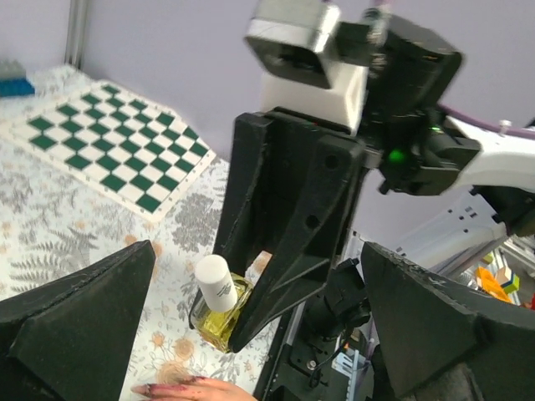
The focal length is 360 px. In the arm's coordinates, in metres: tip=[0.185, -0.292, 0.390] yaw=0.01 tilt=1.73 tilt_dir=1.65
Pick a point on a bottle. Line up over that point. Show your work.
Bottle: at (226, 288)
Going straight down, the gripper lands at: (224, 295)
Offset right in the picture ≈ 0.000 m
Offset up in the picture ≈ 0.003 m
Picture right, in the arm's axes = (cos(yaw), sin(yaw)) = (cos(0.01), sin(0.01)) = (1.000, 0.010)
Picture up, in the arm's axes = (-sin(yaw), cos(yaw)) = (-0.010, 1.000)
Move = offset right · picture right + offset up · picture up = 0.000 · (1.000, 0.010) + 0.003 · (-0.010, 1.000) = (0.000, 0.003) m
Goal = tip + move = (0.185, -0.292) + (0.000, 0.003) = (0.185, -0.289) m
Length of the move = √(0.000² + 0.003²) = 0.003 m
Already lined up (within 0.02 m)? 0.003 < 0.02, so yes
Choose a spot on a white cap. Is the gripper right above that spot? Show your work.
White cap: at (211, 271)
Going straight down, the gripper lands at: (224, 295)
Offset right in the picture ≈ -0.010 m
Offset up in the picture ≈ 0.003 m
Picture right, in the arm's axes = (cos(yaw), sin(yaw)) = (cos(0.01), sin(0.01)) = (1.000, 0.010)
Picture up, in the arm's axes = (-sin(yaw), cos(yaw)) = (-0.010, 1.000)
Move = offset right · picture right + offset up · picture up = -0.010 · (1.000, 0.010) + 0.003 · (-0.010, 1.000) = (-0.010, 0.003) m
Goal = tip + move = (0.185, -0.292) + (-0.010, 0.003) = (0.175, -0.289) m
Length of the move = √((-0.010)² + 0.003²) = 0.010 m
Lined up (within 0.02 m)? 0.010 < 0.02, so yes
